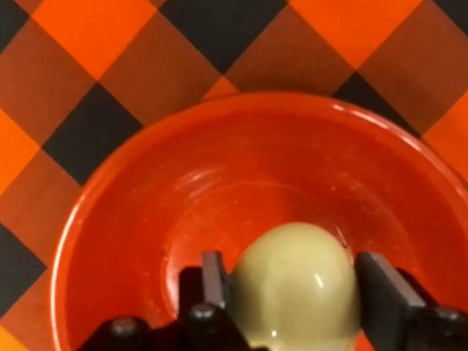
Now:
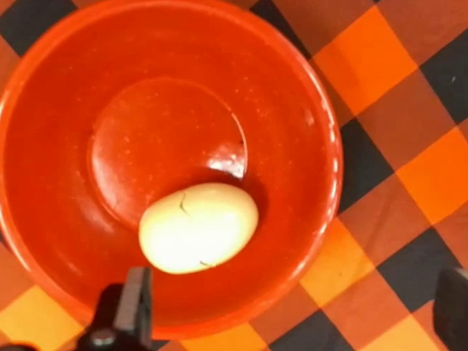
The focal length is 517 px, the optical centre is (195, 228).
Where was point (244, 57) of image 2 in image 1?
[345, 153]
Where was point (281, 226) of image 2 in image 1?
hidden
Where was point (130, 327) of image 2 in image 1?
on the gripper
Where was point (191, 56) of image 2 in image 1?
[275, 156]
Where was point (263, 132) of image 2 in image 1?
[373, 234]
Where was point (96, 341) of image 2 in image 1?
on the gripper
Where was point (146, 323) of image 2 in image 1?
on the gripper
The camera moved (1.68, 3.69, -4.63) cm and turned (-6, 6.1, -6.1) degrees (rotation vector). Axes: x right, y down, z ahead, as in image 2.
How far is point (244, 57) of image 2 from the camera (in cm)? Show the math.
Same point in image 1: (345, 153)
Lens distortion: small
With the camera's turn undone = (345, 153) rotated by (6, -6.1, 6.1) degrees = (299, 113)
Parallax in y = 113 - 57 = 56 px
Pixels from centre = 113 - 228 = -115 px
Depth = (focal length * move down - pixels from centre * move ahead) / parallax = (517 * 3.69 - (-115) * (-4.63)) / 56 = (1907.73 - 532.45) / 56 = 1375.28 / 56 = 24.6 cm
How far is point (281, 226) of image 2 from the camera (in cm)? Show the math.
Same point in image 1: hidden, so can't triangulate
Estimated depth: about 27.0 cm
